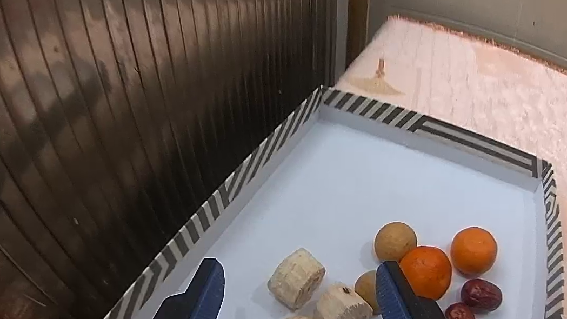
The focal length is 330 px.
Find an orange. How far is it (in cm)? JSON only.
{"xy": [427, 268], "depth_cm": 16.9}
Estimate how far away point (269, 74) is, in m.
0.530
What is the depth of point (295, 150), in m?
0.287
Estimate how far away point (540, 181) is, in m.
0.228
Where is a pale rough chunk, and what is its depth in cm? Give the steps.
Position in the image: (298, 275)
Edges: (280, 300), (313, 256)
Apparent size = √((313 − 280)² + (300 − 256)²) = 55 px
True size ≈ 3.1 cm
Depth = focal length × true size ÷ apparent size = 330 × 3.1 ÷ 55 = 18.6 cm
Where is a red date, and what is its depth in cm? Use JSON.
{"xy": [457, 314], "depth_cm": 16.2}
